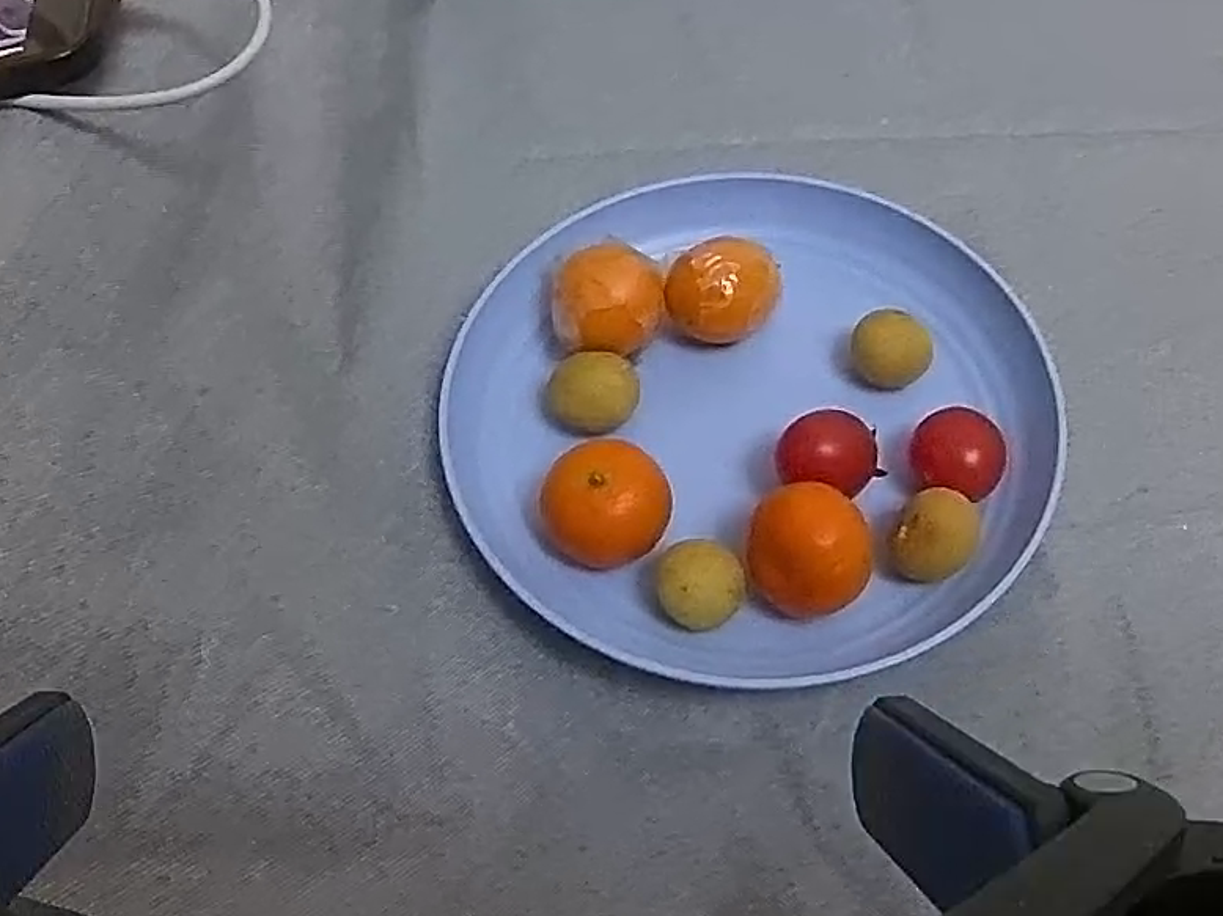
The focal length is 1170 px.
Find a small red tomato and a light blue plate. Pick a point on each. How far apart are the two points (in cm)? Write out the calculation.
Small red tomato: pixel (954, 447), depth ~ 33.4 cm
Light blue plate: pixel (849, 255), depth ~ 39.9 cm
Gap in the image plane ~ 6.8 cm
Depth gap = 39.9 - 33.4 = 6.5 cm
Total distance = sqrt(gap in the image plane**2 + depth gap**2) = sqrt(6.8**2 + 6.5**2) = 9.4 cm
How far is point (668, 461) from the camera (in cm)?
37.1
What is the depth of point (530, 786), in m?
0.312
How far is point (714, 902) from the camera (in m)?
0.294
